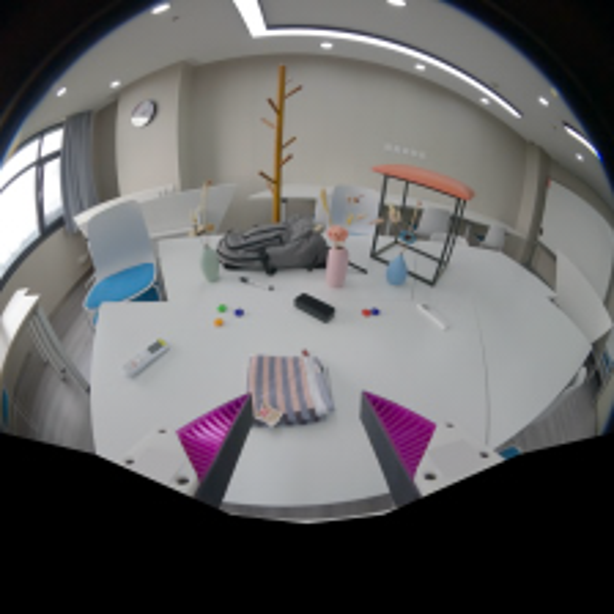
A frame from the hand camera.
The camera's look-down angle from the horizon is 37°.
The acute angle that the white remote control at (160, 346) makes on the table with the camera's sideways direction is 60°.
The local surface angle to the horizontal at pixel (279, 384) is 1°.
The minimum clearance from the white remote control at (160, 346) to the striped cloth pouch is 10.0 inches.
